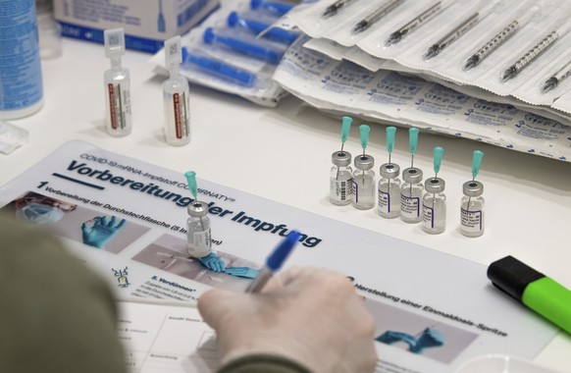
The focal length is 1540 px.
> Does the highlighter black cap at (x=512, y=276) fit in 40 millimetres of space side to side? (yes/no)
Yes
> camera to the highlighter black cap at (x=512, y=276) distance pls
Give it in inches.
37.7 inches
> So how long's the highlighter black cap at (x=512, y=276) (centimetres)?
3.4 centimetres
